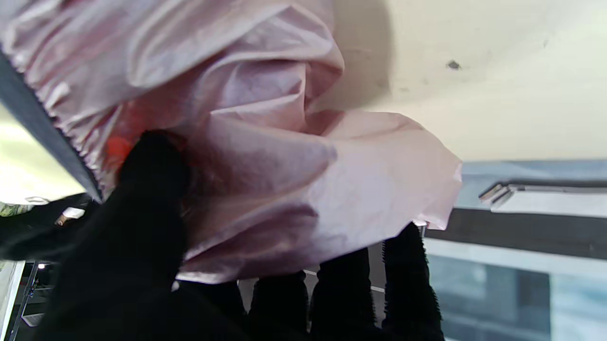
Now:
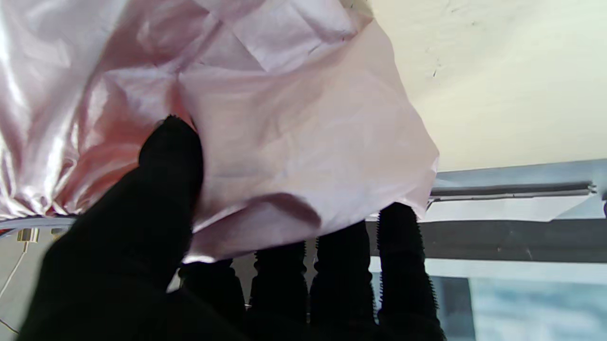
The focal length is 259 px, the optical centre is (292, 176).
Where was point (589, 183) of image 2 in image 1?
out of view
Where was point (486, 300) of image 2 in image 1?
[567, 298]
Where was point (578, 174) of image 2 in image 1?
out of view
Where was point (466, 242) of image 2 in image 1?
[551, 236]
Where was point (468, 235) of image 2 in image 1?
[553, 229]
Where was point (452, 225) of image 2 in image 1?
[535, 217]
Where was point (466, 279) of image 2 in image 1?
[547, 275]
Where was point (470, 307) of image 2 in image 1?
[548, 303]
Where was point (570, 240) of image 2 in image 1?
out of view
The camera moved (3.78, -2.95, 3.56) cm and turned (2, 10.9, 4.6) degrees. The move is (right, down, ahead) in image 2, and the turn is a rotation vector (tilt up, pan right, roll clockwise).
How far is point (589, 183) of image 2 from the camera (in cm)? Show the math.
Same point in image 1: out of view, so can't triangulate
Estimated depth: about 37.9 cm
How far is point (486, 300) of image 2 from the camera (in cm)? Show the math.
Same point in image 1: (567, 298)
Lens distortion: too large to triangulate
Estimated depth: about 39.0 cm
